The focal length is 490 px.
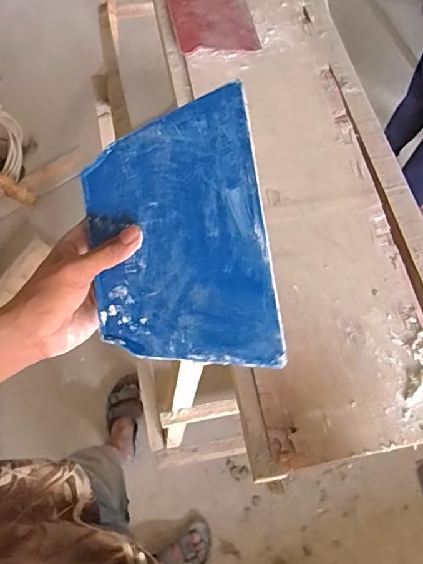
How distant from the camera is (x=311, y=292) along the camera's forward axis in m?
0.576

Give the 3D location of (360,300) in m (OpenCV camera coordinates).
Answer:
(0.174, 0.022, 0.570)

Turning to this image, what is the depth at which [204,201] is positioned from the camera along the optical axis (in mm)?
386

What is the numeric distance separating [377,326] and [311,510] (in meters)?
1.001

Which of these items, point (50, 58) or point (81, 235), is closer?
point (81, 235)

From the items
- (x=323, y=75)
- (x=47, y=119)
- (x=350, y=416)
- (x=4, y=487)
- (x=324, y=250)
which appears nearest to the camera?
(x=4, y=487)

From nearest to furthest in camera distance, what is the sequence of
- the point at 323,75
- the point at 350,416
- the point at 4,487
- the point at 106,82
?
1. the point at 4,487
2. the point at 350,416
3. the point at 323,75
4. the point at 106,82

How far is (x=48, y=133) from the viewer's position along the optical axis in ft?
6.622

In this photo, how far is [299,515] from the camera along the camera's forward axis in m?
1.352

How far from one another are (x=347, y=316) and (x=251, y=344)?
0.761ft

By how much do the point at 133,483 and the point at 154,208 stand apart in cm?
119.7

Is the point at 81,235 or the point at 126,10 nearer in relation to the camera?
the point at 81,235

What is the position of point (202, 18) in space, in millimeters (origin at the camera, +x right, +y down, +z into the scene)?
(-14, -405, 773)

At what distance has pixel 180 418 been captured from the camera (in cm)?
96.3

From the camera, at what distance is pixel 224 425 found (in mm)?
1301

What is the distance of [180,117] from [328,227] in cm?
28.0

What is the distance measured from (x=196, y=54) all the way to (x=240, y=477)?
1.138 m

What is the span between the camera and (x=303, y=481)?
1.391 meters

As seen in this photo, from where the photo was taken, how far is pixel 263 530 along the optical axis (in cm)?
133.2

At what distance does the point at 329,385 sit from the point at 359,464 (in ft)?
3.525

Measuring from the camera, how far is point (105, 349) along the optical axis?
1.527 meters

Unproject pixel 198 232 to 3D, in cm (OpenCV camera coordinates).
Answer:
(-1.0, -3.8, 39.0)

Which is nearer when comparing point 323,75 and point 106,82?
point 323,75
